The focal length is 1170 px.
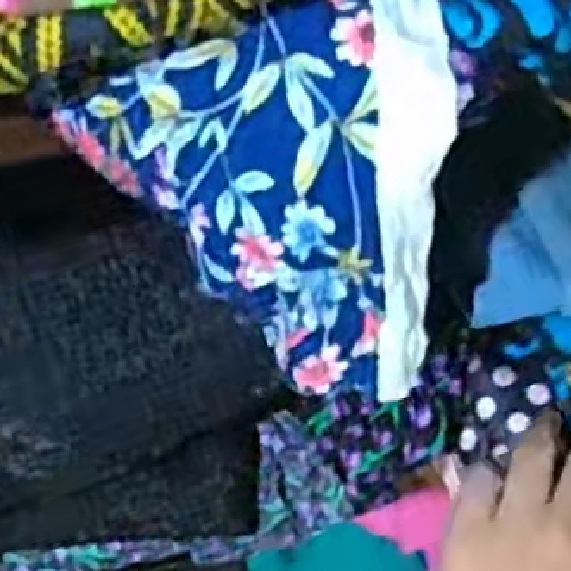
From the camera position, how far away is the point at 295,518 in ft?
1.647

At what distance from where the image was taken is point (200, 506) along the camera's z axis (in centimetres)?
50.1

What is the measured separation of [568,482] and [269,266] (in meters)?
0.179

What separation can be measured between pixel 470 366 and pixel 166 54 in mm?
250

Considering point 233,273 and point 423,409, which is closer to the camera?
point 233,273

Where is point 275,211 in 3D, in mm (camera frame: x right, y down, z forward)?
(-3, -20, 333)

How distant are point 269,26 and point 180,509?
0.790ft

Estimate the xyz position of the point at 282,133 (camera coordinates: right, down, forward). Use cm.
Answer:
(-0.1, -4.2, 33.2)

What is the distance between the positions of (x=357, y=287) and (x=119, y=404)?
18.4cm

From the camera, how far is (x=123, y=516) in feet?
1.647

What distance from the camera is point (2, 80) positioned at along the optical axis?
317 mm

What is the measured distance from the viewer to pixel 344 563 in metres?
0.796

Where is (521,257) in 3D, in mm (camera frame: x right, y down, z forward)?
(85, -10, 423)

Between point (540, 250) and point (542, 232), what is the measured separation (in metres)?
0.010

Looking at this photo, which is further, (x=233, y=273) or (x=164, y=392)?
(x=164, y=392)

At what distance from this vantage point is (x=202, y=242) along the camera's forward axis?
33.8cm

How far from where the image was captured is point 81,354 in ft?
1.632

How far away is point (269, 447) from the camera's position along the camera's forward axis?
509 millimetres

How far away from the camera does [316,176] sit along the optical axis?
1.109ft

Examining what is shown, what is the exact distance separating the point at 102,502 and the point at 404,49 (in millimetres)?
259
